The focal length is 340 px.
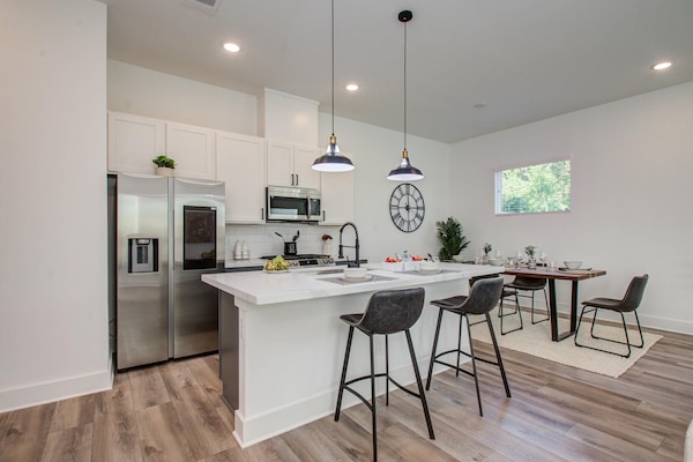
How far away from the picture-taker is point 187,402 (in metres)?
2.45

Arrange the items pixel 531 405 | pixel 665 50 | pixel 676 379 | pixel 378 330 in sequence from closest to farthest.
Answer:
pixel 378 330
pixel 531 405
pixel 676 379
pixel 665 50

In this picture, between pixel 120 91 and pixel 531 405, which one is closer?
pixel 531 405

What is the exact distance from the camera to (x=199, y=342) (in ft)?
11.0

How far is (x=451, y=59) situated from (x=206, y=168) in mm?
2825

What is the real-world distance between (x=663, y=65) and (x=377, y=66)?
3.06 m

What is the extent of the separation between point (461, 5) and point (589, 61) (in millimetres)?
1868

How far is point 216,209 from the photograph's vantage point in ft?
11.3

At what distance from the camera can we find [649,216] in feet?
14.6

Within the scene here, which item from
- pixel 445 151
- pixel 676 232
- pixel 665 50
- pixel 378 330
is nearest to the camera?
pixel 378 330

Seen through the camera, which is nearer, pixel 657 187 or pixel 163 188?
pixel 163 188

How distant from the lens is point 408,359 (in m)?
2.84

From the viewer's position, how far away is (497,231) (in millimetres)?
6071

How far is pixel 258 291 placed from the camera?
1800mm

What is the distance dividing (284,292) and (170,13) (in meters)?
2.56

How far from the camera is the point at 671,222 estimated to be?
14.0ft

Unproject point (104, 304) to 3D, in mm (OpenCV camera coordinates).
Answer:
(-1875, 569, 2636)

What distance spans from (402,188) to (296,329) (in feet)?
14.4

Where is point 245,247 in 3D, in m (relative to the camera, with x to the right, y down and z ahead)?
(-1.24, 0.21, 4.19)

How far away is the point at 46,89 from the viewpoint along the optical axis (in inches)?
97.0

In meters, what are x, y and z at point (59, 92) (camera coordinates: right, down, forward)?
(-2.11, -1.02, 2.50)

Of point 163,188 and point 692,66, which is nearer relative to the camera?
point 163,188

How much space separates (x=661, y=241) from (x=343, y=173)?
4.15m
